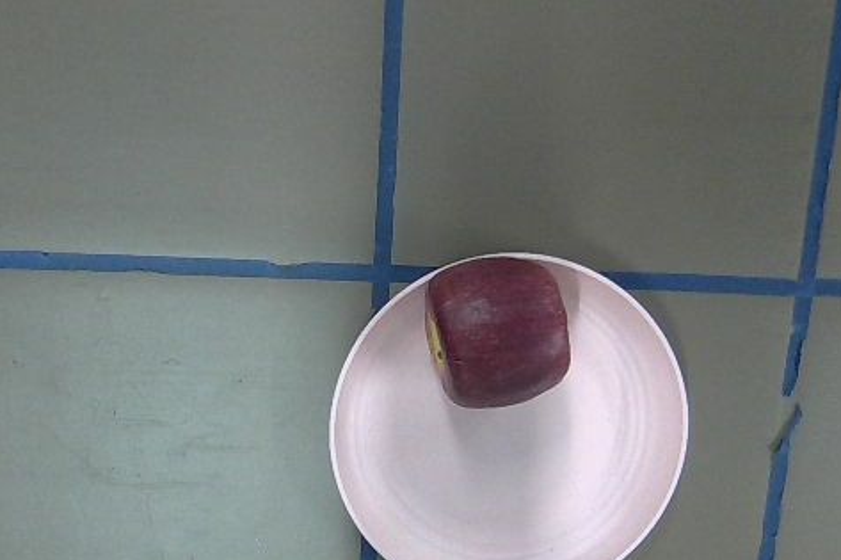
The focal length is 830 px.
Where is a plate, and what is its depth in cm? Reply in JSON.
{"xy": [507, 504], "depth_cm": 49.0}
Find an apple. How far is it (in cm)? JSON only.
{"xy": [495, 308], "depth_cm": 39.5}
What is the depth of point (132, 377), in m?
0.48
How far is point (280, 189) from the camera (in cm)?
46.1
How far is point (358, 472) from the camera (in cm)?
47.6
